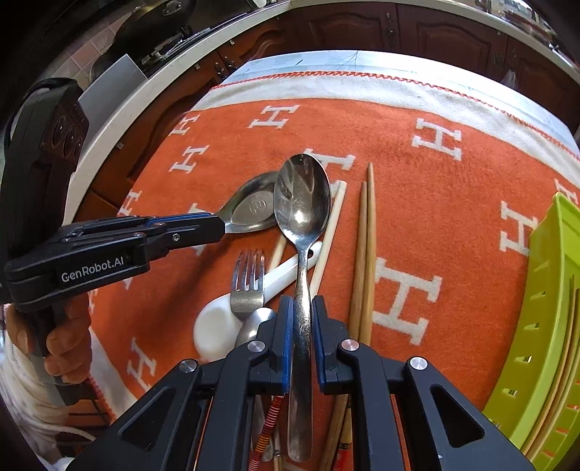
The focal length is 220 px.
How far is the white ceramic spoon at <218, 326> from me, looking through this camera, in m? 0.128m
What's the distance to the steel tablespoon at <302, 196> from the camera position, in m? 0.142m
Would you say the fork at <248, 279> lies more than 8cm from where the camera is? yes
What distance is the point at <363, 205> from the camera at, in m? 0.147m
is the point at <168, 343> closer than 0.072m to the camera no
